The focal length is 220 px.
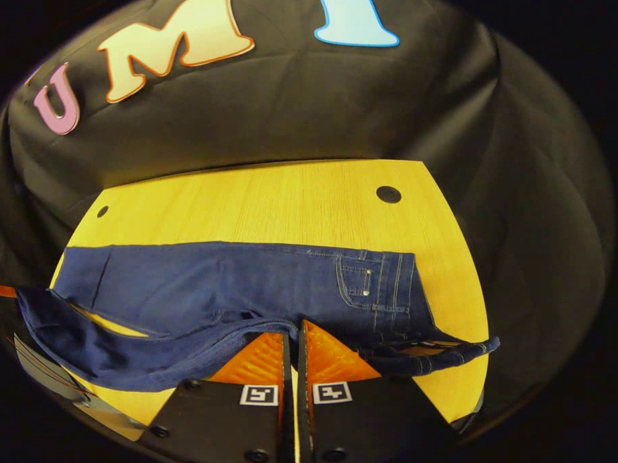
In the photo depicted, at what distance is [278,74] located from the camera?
0.293 meters

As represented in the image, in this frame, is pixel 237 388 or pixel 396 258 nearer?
pixel 237 388

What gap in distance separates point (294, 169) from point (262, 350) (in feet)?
1.619

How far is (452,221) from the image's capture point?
409 mm

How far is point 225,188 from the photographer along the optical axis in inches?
19.42

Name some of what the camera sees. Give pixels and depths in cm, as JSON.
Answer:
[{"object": "jeans", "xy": [237, 282], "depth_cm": 33.1}, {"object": "table", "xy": [264, 200], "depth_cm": 46.4}]

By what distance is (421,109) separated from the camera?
391 mm

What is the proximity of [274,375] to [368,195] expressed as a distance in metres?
0.445

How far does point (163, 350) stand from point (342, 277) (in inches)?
12.72

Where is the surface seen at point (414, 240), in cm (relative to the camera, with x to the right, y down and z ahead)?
(20.1, 1.9, 38.5)

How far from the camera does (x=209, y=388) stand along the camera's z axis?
0.192 ft

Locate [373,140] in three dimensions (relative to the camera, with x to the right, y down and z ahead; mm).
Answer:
(162, -252, 482)

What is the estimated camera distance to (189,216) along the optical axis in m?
0.439

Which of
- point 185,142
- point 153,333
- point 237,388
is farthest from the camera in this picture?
point 185,142

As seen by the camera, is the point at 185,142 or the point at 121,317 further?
the point at 185,142

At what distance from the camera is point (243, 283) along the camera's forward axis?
331 mm

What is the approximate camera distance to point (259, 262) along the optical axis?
358 mm

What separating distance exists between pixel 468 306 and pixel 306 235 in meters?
0.341
